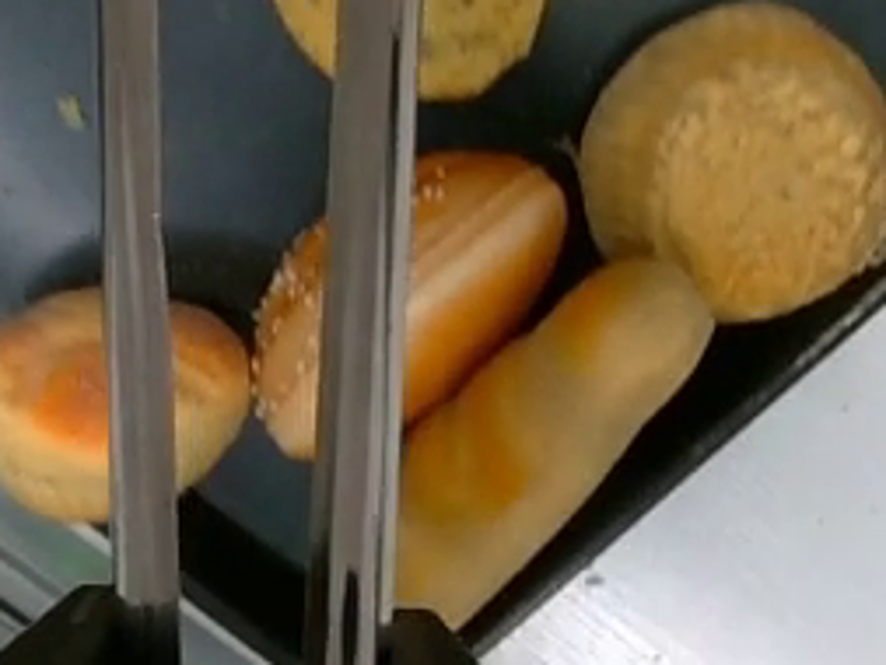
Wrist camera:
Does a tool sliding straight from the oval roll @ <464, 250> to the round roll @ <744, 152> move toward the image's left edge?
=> no
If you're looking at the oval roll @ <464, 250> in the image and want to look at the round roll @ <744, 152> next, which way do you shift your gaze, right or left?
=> right
